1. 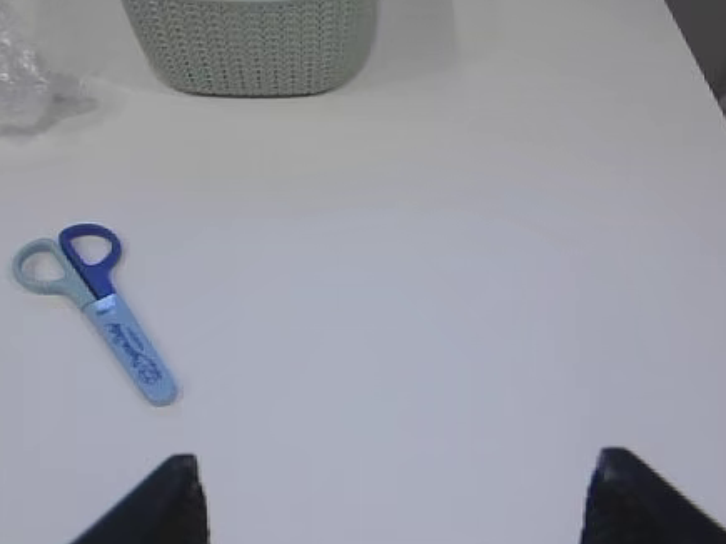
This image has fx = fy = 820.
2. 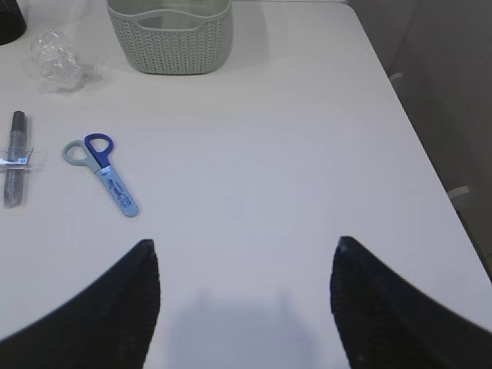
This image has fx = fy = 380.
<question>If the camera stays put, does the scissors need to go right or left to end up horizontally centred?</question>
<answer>right</answer>
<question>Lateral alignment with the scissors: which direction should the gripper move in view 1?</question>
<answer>left</answer>
